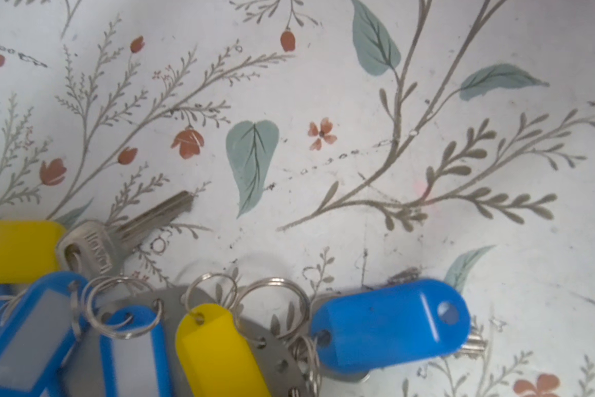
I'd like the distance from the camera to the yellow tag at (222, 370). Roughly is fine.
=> 4in.
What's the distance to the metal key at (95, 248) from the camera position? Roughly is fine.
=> 5in.
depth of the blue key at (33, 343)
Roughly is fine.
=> 4in.
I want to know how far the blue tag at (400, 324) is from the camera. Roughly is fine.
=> 4in.
